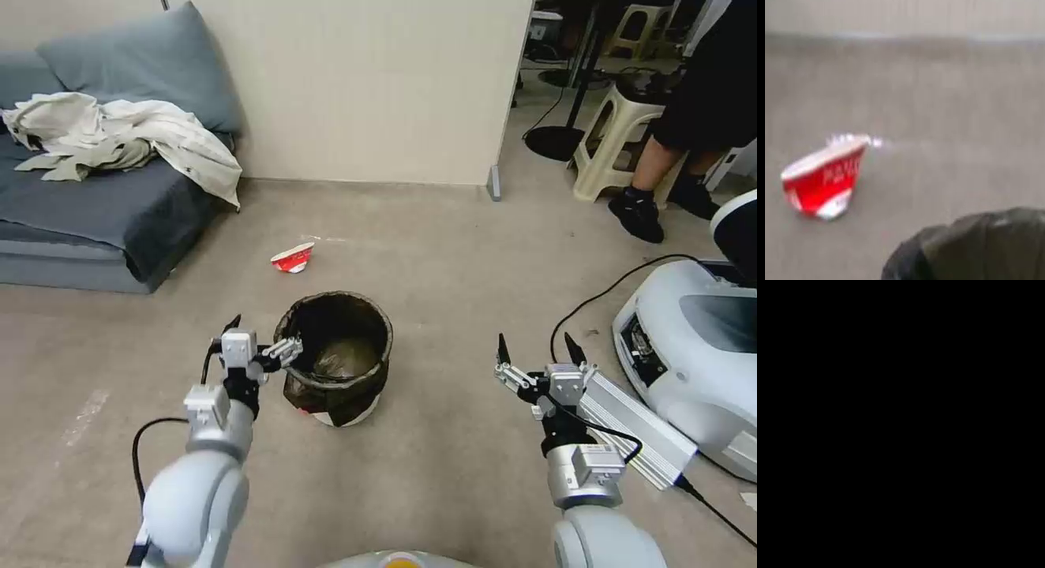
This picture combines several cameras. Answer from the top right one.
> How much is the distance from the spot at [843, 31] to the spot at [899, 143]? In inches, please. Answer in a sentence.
They're about 17.8 inches apart.
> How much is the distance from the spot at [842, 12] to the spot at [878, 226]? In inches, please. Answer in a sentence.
They're about 25.1 inches apart.
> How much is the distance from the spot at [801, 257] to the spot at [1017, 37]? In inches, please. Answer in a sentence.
They're about 32.6 inches apart.
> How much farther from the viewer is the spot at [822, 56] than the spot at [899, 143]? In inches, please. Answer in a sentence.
That's about 10.6 inches.
